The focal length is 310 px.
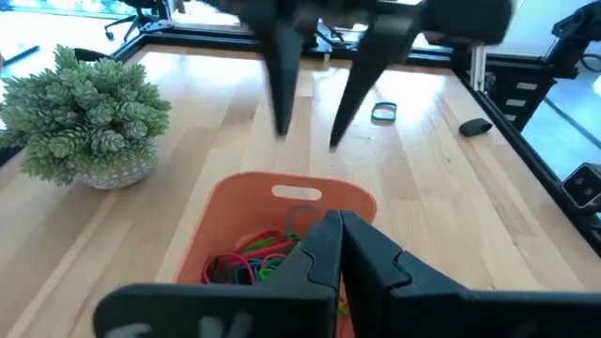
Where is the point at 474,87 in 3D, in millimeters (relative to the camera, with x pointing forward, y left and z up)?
(631, -358, 177)

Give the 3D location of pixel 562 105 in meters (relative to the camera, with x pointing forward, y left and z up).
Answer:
(2.483, -2.143, 0.551)

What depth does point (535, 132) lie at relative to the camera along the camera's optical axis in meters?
2.135

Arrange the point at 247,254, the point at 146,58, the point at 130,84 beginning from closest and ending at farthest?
the point at 247,254
the point at 130,84
the point at 146,58

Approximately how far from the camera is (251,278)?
0.814 feet

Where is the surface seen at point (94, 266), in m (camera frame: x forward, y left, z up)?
(0.284, 0.197, -0.089)

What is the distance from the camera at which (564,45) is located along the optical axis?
2.206ft

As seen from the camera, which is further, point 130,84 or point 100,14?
point 100,14

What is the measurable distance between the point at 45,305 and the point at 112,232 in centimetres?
8.0

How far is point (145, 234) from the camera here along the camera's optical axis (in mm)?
314

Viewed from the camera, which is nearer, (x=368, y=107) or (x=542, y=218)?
(x=542, y=218)

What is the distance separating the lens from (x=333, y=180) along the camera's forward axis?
27.9 centimetres

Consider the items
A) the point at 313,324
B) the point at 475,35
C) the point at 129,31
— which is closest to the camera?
the point at 313,324

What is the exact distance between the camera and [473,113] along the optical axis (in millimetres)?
558

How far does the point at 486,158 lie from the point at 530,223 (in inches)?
4.97

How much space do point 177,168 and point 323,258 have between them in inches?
14.38

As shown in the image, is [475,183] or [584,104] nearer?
[475,183]

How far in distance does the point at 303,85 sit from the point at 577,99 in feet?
10.278

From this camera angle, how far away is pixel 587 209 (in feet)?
1.193

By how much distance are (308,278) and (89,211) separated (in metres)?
0.359

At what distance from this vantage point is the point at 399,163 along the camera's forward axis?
43.2 cm

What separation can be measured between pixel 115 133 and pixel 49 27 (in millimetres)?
3912

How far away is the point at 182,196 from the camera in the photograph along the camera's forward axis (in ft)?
1.172
